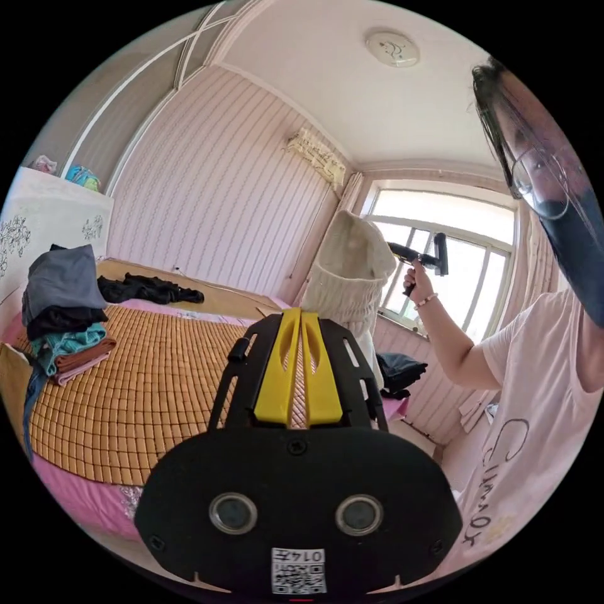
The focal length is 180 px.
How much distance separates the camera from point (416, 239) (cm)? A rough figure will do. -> Roughly 217 centimeters from the viewpoint.
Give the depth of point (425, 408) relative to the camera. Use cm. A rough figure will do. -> Looks like 163 centimeters.
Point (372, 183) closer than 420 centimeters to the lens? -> yes
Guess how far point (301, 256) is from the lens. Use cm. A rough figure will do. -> The camera is 277 centimeters from point (301, 256).
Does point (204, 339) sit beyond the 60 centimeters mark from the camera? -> yes
